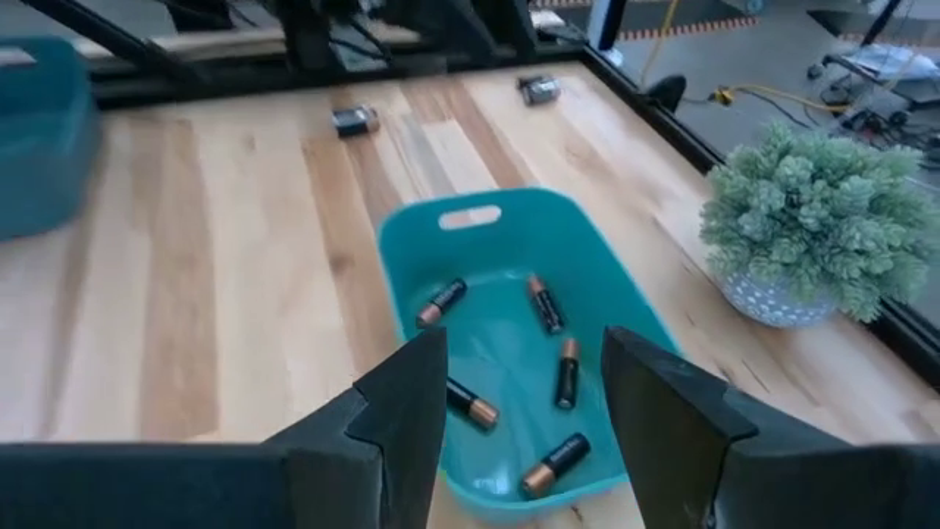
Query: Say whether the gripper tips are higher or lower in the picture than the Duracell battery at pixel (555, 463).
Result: Higher.
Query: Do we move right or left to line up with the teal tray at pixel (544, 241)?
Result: Right.
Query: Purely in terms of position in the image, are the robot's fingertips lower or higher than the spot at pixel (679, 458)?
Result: Higher.
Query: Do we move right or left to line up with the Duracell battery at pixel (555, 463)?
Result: Right.
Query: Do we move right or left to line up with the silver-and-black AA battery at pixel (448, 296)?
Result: Left.
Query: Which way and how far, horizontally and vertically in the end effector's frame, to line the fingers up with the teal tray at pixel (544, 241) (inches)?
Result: Right by 1.6 inches / down by 2.2 inches.
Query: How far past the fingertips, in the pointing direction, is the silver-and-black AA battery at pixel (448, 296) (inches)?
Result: Roughly 9.1 inches.
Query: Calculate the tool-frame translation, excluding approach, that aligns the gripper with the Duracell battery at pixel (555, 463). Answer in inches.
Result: Right by 1.4 inches / down by 5.9 inches.
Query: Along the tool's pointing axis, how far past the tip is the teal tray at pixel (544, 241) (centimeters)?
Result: Roughly 25.6 centimeters.
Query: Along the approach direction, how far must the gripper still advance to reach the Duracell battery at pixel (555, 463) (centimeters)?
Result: Roughly 12.6 centimeters.
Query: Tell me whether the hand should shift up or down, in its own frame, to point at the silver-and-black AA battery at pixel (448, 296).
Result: Down.
